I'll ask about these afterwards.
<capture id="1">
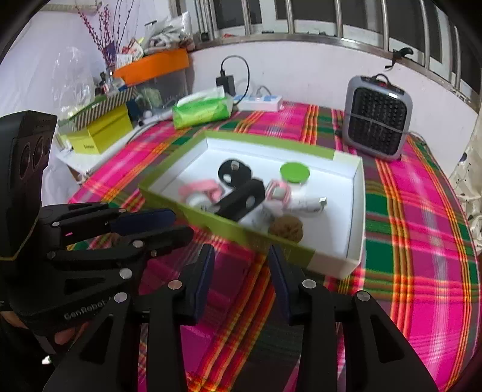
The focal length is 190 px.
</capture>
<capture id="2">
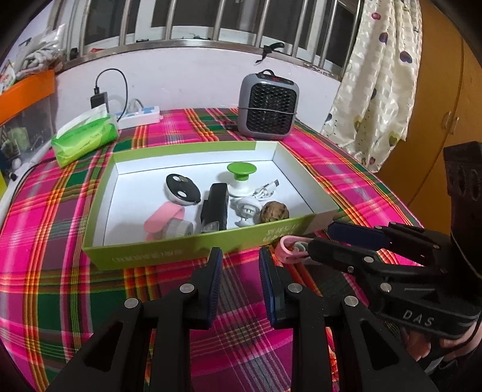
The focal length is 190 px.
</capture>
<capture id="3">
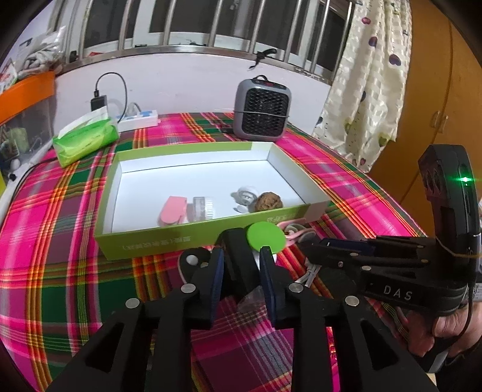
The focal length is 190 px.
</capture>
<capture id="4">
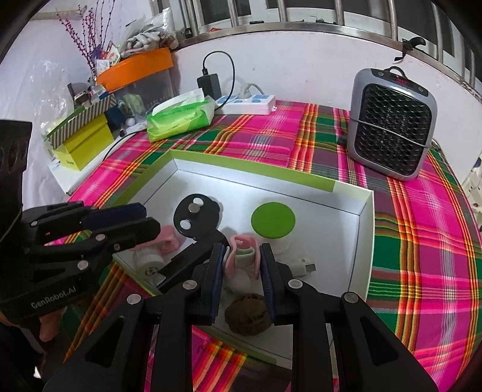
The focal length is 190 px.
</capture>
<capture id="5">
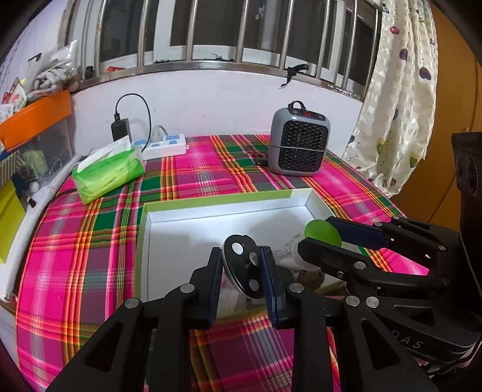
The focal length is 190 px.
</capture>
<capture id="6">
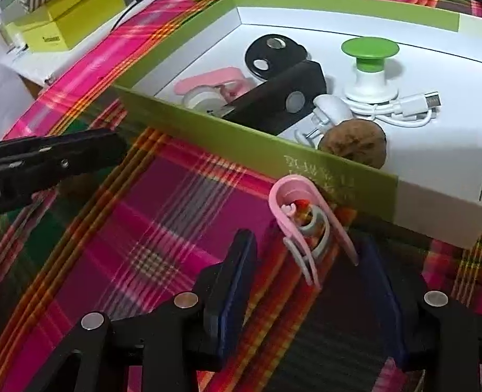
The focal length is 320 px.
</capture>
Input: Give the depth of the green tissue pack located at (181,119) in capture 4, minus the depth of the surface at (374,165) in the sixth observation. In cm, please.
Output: 19.0 cm
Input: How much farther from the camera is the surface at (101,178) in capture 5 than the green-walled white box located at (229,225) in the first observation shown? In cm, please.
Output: 10.1 cm
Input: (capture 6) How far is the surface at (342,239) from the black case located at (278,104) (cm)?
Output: Approx. 8.1 cm
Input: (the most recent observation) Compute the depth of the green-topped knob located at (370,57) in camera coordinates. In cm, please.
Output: Approx. 15.1 cm
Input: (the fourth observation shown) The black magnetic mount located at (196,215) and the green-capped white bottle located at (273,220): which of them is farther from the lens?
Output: The black magnetic mount
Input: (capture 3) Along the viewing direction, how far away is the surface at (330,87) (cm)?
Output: Approx. 62.5 cm
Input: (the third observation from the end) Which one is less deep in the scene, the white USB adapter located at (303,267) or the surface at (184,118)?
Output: The white USB adapter located at (303,267)
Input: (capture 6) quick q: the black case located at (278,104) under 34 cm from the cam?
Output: Yes
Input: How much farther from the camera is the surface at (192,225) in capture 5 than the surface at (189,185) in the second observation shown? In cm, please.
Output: 3.9 cm
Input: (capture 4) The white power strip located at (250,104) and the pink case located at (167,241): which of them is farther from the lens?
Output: The white power strip
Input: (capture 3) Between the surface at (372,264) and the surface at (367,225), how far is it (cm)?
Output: Approx. 16.8 cm
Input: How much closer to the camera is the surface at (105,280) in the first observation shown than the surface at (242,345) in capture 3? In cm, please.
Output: 3.5 cm
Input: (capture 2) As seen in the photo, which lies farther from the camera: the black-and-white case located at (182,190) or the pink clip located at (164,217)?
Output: The black-and-white case
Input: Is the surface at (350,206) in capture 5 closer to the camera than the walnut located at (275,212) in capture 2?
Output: No
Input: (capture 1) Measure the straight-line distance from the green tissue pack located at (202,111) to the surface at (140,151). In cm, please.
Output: Approx. 16.3 cm
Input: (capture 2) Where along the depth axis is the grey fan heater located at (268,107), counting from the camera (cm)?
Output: Approx. 31.5 cm
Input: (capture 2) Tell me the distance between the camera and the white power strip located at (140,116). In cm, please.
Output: Approx. 34.0 cm
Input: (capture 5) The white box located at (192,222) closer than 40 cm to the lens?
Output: Yes
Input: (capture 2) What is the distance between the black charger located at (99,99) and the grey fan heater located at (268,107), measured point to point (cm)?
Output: Approx. 37.5 cm
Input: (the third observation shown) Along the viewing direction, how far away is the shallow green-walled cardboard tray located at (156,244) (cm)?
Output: Approx. 13.8 cm
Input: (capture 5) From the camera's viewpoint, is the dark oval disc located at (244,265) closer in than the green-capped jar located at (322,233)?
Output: Yes
